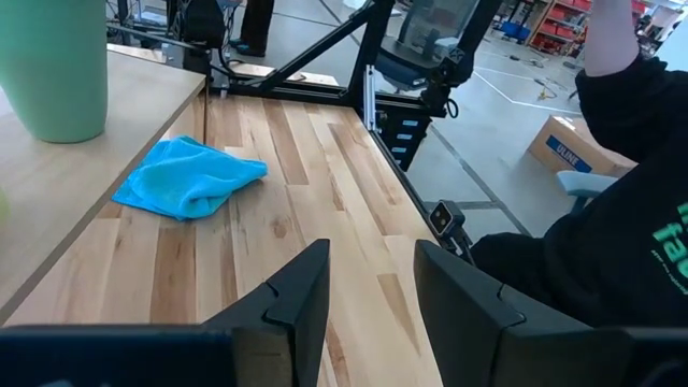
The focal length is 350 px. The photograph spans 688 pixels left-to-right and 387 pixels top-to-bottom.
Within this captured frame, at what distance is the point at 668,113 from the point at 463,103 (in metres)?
3.459

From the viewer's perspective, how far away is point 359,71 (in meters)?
0.826

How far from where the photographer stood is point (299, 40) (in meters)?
3.543

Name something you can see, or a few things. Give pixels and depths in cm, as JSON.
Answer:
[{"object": "dark sleeve", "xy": [626, 113], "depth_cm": 57.1}]

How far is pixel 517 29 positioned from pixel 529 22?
0.212m

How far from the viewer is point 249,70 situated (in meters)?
0.827

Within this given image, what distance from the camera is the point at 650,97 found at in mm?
546

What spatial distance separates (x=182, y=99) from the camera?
0.413 m

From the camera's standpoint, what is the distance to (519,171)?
2.892 meters

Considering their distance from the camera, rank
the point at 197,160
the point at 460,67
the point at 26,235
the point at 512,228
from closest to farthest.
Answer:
the point at 26,235, the point at 197,160, the point at 460,67, the point at 512,228

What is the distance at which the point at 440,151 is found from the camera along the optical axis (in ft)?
9.120

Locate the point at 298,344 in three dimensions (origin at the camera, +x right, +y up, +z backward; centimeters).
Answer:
(-0.9, -2.6, -6.2)

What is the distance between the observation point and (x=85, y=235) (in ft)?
1.320

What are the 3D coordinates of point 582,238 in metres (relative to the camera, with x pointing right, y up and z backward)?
(0.446, -0.079, -0.653)

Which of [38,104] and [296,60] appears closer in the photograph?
[38,104]

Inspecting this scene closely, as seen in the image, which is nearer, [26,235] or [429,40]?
[26,235]

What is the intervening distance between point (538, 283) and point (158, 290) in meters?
0.669

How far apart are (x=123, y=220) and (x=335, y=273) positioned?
0.910 ft
